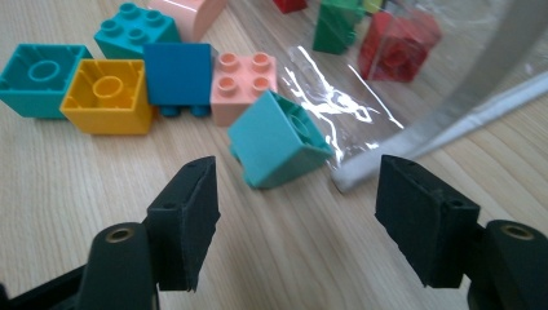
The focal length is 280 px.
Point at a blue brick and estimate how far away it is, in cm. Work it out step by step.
Pixel: (36, 75)
Endpoints: (44, 118), (46, 45)
Apparent span = √((46 - 44)² + (118 - 45)²) = 73 px
Actual span ≈ 3.6 cm
Distance from the camera = focal length · actual span / apparent span = 280 · 3.6 / 73 = 13.8 cm
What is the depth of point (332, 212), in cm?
12.8
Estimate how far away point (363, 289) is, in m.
0.113
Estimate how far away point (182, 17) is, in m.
0.165
